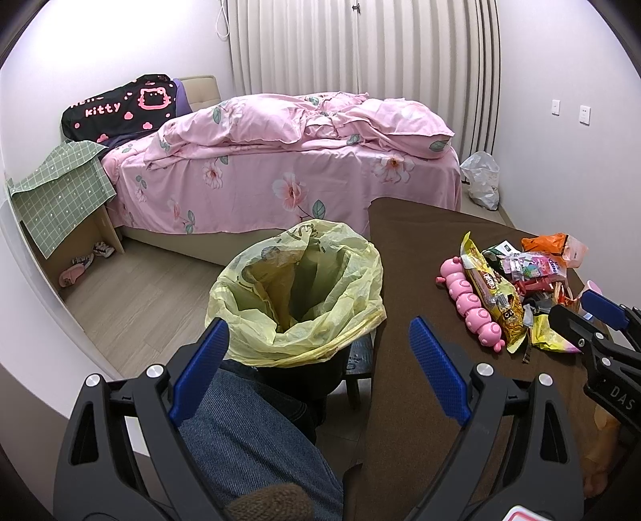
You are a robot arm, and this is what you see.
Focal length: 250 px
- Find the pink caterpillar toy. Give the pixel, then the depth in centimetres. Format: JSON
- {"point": [471, 304], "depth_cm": 24.6}
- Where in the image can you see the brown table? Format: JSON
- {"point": [424, 288]}
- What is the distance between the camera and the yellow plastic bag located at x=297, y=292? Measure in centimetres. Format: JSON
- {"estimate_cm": 43.7}
